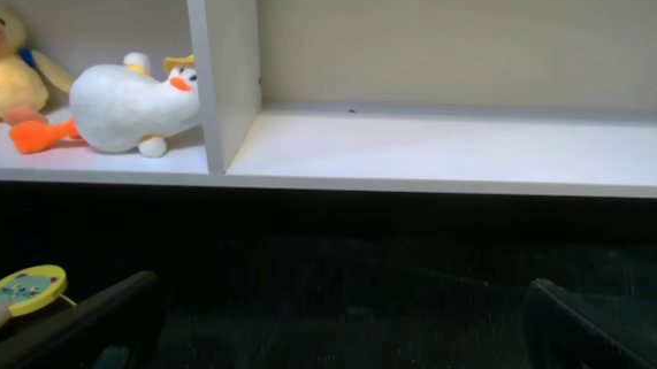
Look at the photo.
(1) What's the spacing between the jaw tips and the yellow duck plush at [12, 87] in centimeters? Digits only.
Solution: 44.9
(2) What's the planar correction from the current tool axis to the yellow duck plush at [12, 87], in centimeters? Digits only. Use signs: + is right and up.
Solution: -34.1, -3.6
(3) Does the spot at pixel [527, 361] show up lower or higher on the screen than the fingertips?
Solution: lower
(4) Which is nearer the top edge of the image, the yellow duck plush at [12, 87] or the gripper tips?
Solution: the yellow duck plush at [12, 87]
